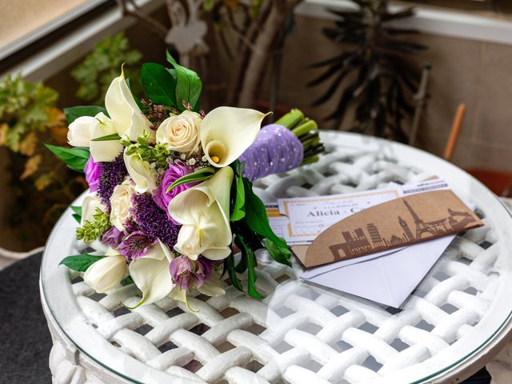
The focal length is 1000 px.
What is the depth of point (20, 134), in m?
1.54
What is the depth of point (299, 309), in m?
1.06
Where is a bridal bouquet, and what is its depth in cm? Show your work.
Position in the image: (177, 186)
Endpoints: (62, 263), (306, 119)
Size in pixels = sqrt((306 - 62)**2 + (263 - 119)**2) = 283 px
Real size ~ 29.4 cm
Distance = focal length * real size / size in pixels = 1000 * 29.4 / 283 = 103.9 cm
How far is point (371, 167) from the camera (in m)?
1.30
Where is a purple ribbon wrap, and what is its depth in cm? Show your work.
Position in the image: (272, 153)
Endpoints: (244, 170), (298, 138)
Size in pixels = sqrt((298 - 244)**2 + (170 - 138)**2) = 63 px
Real size ~ 7.6 cm
Distance = focal length * real size / size in pixels = 1000 * 7.6 / 63 = 120.6 cm
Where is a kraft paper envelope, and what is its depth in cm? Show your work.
Position in the image: (391, 228)
Endpoints: (297, 254), (466, 207)
Size in pixels = sqrt((466 - 297)**2 + (254 - 207)**2) = 175 px
Real size ~ 20.3 cm
Distance = focal length * real size / size in pixels = 1000 * 20.3 / 175 = 116.0 cm
